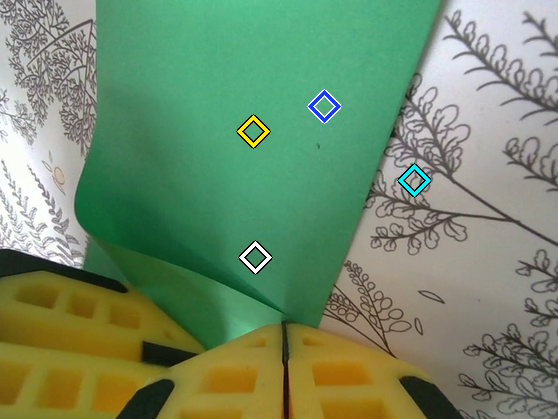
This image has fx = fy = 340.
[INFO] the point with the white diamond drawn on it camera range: 92 millimeters
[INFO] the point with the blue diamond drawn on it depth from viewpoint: 69 millimeters
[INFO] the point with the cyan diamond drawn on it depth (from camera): 64 millimeters
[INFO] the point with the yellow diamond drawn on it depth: 80 millimeters
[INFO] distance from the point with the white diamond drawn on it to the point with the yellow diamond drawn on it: 33 millimeters
